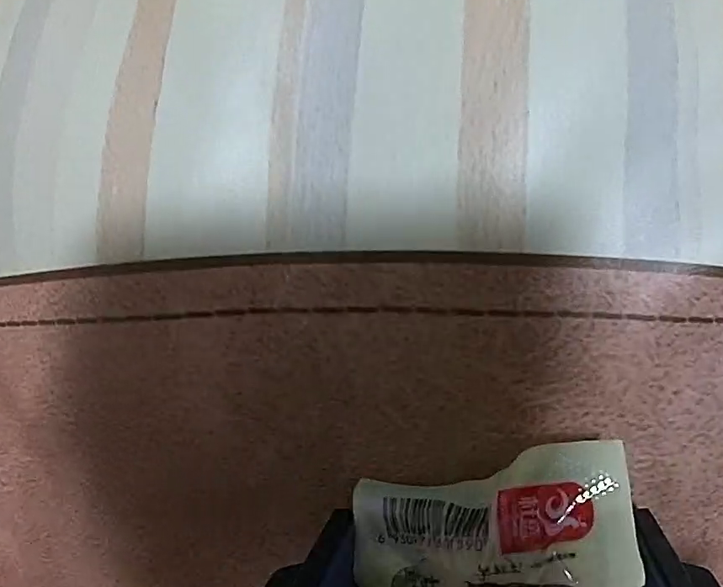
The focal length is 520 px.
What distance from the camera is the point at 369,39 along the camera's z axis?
105 millimetres

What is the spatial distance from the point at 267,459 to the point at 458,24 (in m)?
0.105

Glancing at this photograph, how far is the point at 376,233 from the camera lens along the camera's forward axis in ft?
0.350

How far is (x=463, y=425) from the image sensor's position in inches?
4.12

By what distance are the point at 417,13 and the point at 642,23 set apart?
5.0cm

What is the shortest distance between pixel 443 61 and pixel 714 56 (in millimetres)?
62

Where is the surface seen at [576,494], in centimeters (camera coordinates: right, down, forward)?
(3.9, 3.6, 8.3)

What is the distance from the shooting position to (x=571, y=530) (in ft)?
0.265

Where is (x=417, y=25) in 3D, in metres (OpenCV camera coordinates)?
(0.009, -0.059, 0.103)

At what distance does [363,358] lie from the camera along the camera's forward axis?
109 mm

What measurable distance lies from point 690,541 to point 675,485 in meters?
0.017

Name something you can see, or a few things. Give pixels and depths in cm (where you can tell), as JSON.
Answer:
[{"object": "striped tablecloth", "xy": [484, 62]}, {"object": "pale green snack packet", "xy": [502, 577], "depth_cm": 8.2}]

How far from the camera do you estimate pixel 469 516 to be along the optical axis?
0.289 ft

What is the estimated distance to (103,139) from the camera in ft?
0.391

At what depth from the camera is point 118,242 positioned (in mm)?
119
